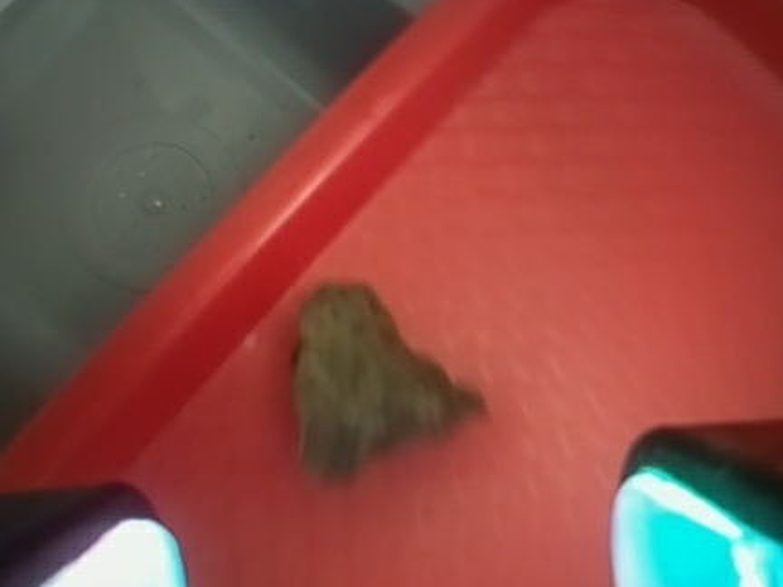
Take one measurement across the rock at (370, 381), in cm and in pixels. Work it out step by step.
Real span ≈ 3.3 cm
Edge pixels: (326, 282), (399, 444)
Span in pixels = √((399 - 326)² + (444 - 282)²) = 178 px
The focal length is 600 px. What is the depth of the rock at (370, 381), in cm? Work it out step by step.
Distance from the camera = focal length · real span / span in pixels = 600 · 3.3 / 178 = 11.1 cm
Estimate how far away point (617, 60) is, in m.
0.15
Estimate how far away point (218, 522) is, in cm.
12.6
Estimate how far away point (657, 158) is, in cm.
14.8
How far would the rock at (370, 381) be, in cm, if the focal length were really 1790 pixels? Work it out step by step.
Distance from the camera = focal length · real span / span in pixels = 1790 · 3.3 / 178 = 33.2 cm
